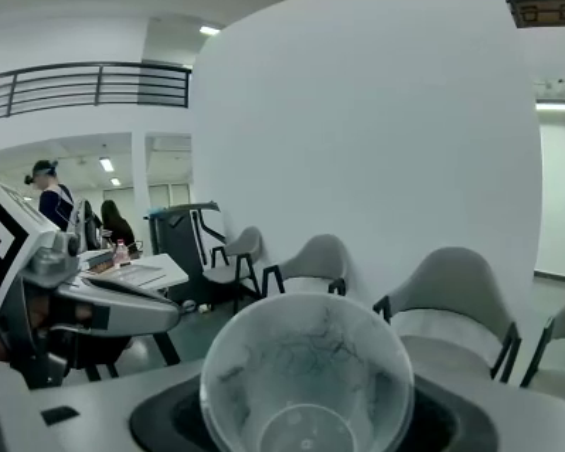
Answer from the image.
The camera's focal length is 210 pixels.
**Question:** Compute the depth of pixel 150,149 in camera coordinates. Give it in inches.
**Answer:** 159.7 in from the camera.

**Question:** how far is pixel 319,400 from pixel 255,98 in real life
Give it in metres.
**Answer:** Looks like 2.140 m.

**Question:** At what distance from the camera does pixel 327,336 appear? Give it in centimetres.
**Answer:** Roughly 8.9 cm from the viewpoint.

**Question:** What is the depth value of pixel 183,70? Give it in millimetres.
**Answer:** The depth is 3391 mm.

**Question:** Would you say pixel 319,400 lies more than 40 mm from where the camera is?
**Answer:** Yes.

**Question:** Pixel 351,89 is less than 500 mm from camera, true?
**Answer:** No.

